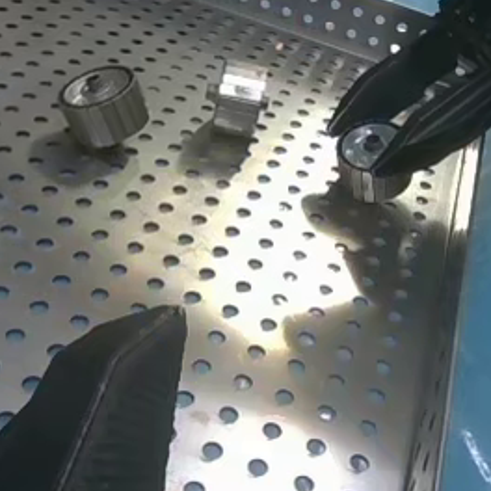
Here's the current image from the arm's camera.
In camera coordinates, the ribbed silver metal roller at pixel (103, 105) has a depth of 12 inches.
